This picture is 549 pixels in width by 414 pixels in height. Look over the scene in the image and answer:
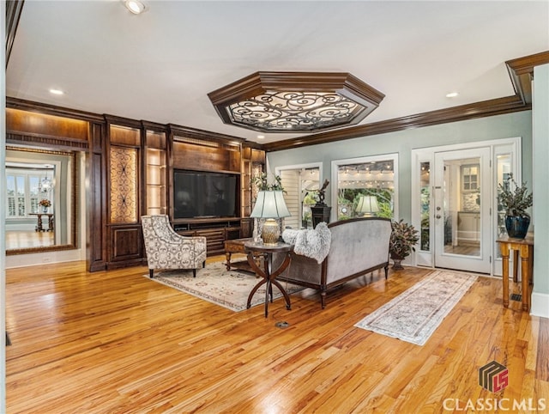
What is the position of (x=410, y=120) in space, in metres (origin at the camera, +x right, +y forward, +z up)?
(2.36, 5.29, 1.49)

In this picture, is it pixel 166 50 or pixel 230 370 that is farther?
pixel 166 50

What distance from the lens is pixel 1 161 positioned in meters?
1.10

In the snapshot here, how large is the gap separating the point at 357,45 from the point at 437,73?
1.30 metres

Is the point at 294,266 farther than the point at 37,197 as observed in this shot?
No

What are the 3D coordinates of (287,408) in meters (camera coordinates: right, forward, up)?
(0.07, 1.72, -1.13)

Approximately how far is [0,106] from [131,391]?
5.54 ft

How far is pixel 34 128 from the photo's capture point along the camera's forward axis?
464 centimetres

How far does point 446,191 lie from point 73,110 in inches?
243

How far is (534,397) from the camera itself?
5.87 feet

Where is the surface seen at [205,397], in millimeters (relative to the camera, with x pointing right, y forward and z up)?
(-411, 1816, -1130)

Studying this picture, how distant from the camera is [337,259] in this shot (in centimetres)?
344

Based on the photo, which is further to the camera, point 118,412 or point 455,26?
point 455,26

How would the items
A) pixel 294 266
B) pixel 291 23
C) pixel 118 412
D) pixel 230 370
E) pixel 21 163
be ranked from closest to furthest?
pixel 118 412 → pixel 230 370 → pixel 291 23 → pixel 294 266 → pixel 21 163

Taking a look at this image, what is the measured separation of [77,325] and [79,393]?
1221 millimetres

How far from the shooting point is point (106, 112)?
5070mm

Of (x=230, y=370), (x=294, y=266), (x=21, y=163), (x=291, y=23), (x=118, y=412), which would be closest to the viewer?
(x=118, y=412)

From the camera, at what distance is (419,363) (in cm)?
217

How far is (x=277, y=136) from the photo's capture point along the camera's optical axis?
22.8ft

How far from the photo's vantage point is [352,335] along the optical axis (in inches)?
104

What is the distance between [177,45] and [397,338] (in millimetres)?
3285

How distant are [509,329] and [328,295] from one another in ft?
5.73

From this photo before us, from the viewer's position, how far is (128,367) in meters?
2.15
